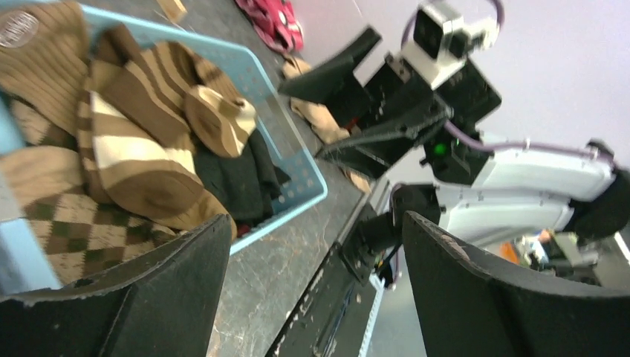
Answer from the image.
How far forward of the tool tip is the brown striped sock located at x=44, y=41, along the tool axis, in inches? 5.0 inches.
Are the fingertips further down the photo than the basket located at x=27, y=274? No.
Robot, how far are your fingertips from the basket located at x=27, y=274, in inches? 5.2 inches.
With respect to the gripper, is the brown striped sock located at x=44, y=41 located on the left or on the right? Left.
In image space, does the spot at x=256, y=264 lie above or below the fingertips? Below.
